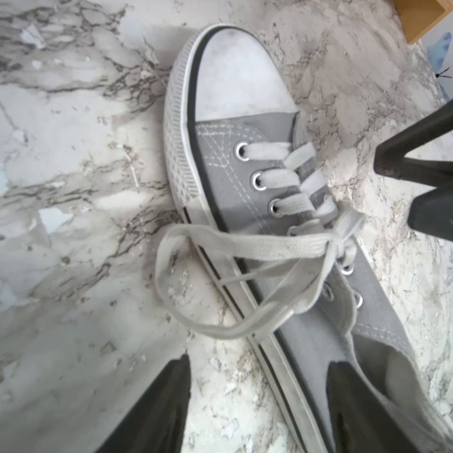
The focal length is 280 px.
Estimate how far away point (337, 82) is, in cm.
28.8
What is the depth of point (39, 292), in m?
0.105
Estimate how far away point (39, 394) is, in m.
0.098
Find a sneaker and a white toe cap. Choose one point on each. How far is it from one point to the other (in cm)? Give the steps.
Sneaker: at (236, 128), depth ≈ 13.4 cm
White toe cap: at (242, 87), depth ≈ 13.9 cm
Difference in the image plane ≈ 2.1 cm
Depth difference = 13.9 − 13.4 = 0.5 cm
Total distance = √(difference in the image plane² + depth difference²) = √(2.1² + 0.5²) = 2.2 cm
